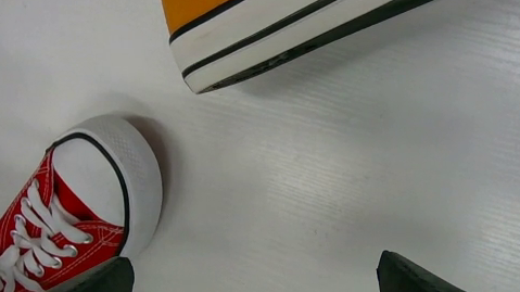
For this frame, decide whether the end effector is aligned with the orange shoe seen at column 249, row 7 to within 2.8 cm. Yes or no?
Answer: No.
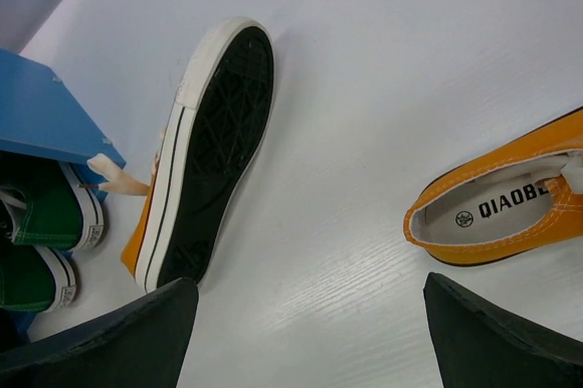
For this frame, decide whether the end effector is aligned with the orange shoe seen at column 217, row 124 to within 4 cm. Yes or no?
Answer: No.
